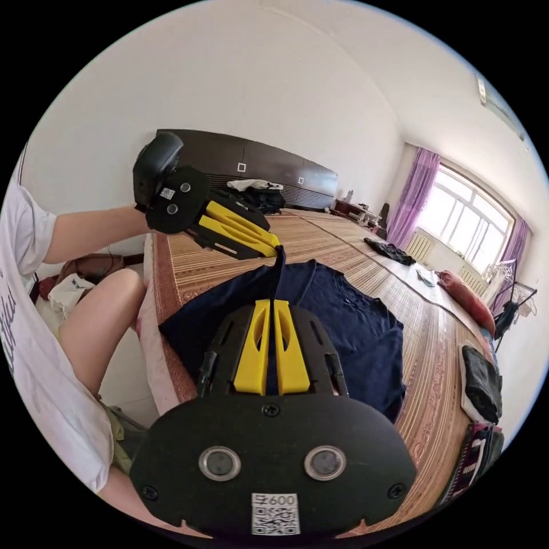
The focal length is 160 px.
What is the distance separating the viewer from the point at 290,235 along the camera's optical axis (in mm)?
1208

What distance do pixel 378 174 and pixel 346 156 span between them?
1.844 m

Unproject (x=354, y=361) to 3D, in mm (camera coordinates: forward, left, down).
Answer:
(449, -261, 259)

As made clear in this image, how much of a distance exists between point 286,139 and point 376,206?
395.5cm

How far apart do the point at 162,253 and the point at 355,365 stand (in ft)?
3.068

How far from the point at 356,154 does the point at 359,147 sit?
0.686 ft

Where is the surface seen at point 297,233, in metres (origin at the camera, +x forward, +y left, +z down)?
(1.291, -0.190, -0.401)

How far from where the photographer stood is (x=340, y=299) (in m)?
0.712

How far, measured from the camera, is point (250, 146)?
60.19 inches

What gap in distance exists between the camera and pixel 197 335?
1.365 ft

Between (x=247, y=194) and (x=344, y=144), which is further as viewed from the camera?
(x=344, y=144)

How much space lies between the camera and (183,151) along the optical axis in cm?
117.4

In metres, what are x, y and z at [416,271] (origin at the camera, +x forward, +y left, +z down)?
(1.414, -1.627, -0.116)

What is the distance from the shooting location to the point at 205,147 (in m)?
1.273

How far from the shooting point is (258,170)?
5.748ft

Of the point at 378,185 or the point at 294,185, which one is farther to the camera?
the point at 378,185

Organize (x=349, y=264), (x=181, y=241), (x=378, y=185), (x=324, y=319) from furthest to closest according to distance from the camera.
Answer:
(x=378, y=185)
(x=349, y=264)
(x=181, y=241)
(x=324, y=319)

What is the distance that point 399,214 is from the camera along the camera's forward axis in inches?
157.53

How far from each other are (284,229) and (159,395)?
1.294 meters

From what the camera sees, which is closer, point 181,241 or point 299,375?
point 299,375

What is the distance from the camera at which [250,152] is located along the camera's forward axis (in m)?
1.573

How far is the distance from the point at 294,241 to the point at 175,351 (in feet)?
3.301

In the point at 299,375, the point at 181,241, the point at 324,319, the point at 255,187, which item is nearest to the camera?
the point at 299,375
